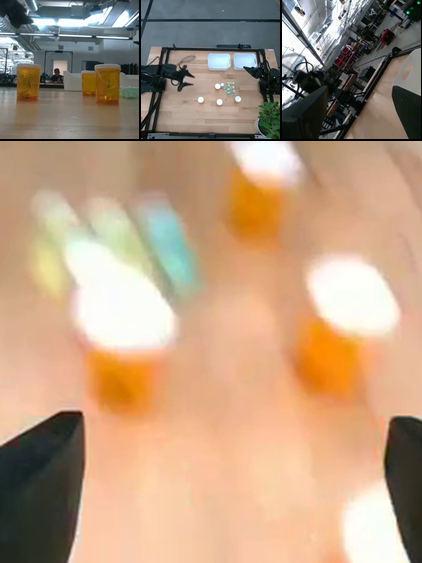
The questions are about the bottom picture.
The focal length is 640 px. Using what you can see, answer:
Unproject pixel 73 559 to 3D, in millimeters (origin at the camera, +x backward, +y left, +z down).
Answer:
(-304, 66, 100)

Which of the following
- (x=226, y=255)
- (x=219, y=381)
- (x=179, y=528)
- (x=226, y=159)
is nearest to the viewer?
(x=179, y=528)

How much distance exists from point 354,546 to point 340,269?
164mm

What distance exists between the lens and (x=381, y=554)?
263 mm

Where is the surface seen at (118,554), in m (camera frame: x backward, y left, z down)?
(-0.310, 0.045, 0.098)

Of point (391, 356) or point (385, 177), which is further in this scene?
point (385, 177)

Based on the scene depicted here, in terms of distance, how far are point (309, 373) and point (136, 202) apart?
202mm

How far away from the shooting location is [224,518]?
329 millimetres

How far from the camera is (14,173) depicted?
1.639 feet

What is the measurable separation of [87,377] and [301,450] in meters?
0.130

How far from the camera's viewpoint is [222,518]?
1.079 feet

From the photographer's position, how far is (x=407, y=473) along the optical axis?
0.099 m

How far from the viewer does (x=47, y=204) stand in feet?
1.568

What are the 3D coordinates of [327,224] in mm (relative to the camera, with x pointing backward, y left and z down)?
(-503, -91, -101)

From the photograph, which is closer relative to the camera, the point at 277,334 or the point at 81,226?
the point at 277,334

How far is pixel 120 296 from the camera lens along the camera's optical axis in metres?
0.349

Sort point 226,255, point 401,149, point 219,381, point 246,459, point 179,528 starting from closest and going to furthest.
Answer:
1. point 179,528
2. point 246,459
3. point 219,381
4. point 226,255
5. point 401,149

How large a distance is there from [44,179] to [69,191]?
1.00 inches

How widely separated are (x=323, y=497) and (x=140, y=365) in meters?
0.120

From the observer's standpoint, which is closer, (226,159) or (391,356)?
(391,356)

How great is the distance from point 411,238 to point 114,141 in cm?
26.2

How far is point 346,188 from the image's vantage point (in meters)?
0.538

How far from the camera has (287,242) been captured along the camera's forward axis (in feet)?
1.582
